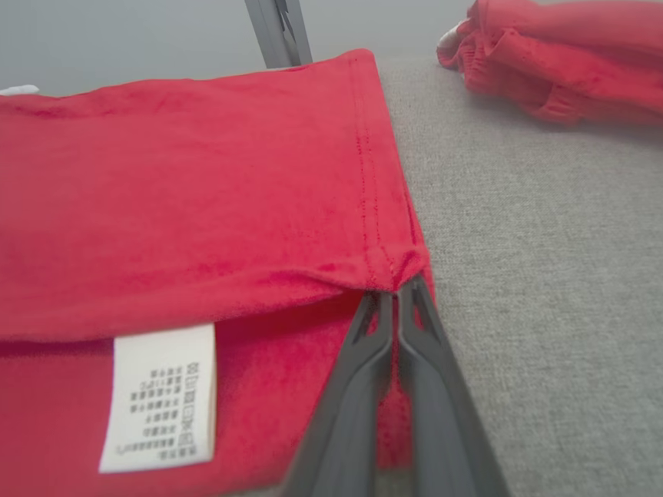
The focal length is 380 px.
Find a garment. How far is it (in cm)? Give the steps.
Pixel: (600, 61)
Endpoints: (628, 122), (644, 2)
Apparent span = sqrt((644 - 628)^2 + (122 - 2)^2) = 121 px
Real span ≈ 4.9 cm
Depth = focal length * real span / apparent span = 380 * 4.9 / 121 = 15.4 cm
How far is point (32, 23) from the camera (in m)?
0.510
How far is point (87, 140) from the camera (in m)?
0.202
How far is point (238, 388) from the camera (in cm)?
10.5
